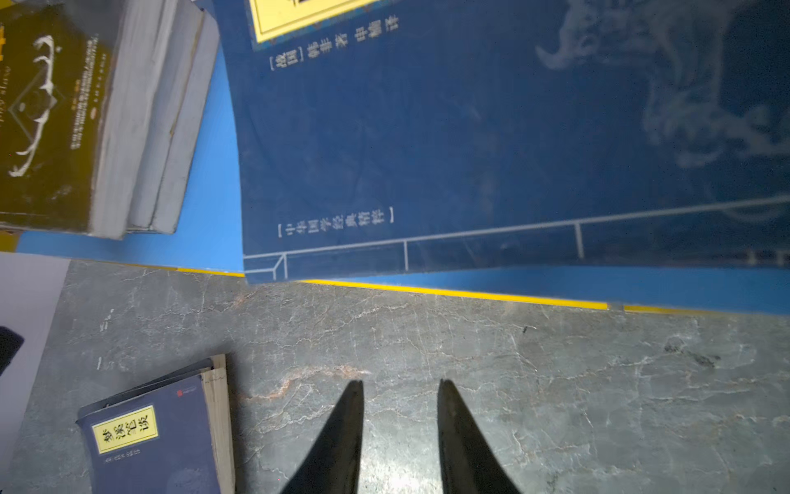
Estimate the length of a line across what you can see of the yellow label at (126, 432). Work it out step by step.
Real size ≈ 2.9 cm
Edges: (122, 416), (130, 444)
Size in pixels = √((130 − 122)² + (444 − 416)²) = 29 px
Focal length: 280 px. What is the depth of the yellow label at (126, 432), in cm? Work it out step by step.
Distance = focal length × real size ÷ size in pixels = 280 × 2.9 ÷ 29 = 28.0 cm
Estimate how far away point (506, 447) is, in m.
0.213
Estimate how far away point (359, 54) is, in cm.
9.6
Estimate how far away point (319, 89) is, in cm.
10.1
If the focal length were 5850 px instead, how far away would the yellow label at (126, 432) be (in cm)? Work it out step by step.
Distance = focal length × real size ÷ size in pixels = 5850 × 2.9 ÷ 29 = 585.0 cm
